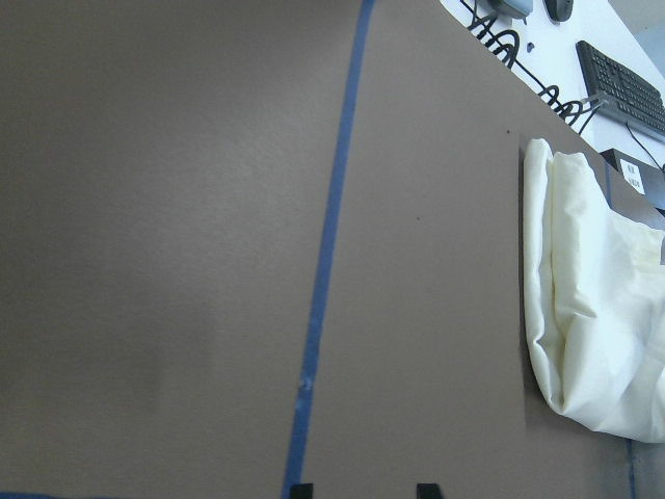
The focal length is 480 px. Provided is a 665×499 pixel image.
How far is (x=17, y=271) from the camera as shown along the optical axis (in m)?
0.178

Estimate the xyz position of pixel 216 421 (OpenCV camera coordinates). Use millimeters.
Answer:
(-52, 75, 214)

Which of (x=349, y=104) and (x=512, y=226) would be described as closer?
(x=349, y=104)

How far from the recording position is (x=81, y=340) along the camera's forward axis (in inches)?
7.36

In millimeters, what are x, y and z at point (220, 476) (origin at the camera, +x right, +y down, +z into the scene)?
(-49, 97, 209)

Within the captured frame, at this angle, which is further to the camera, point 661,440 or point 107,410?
point 661,440

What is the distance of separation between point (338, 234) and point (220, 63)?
11.3 cm

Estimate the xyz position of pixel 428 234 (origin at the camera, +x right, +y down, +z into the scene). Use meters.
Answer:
(0.067, -0.013, 0.340)

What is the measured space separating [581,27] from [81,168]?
42.58 inches

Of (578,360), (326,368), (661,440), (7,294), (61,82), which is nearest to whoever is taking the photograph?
(7,294)

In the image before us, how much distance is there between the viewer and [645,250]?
1.863ft

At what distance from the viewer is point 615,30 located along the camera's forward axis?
3.757 feet

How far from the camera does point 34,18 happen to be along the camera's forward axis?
20.1 cm

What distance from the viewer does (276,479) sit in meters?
0.226

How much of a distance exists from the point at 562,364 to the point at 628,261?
0.179 metres

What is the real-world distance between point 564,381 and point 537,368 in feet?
0.068

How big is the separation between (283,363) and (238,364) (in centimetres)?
2.5

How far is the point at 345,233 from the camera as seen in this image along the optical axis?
0.288m

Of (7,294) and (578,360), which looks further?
(578,360)

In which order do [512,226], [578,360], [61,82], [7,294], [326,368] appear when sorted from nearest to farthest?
[7,294]
[61,82]
[326,368]
[578,360]
[512,226]

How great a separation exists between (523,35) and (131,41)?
2.389ft

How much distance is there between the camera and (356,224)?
29.6cm

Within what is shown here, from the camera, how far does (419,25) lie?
1.274 ft
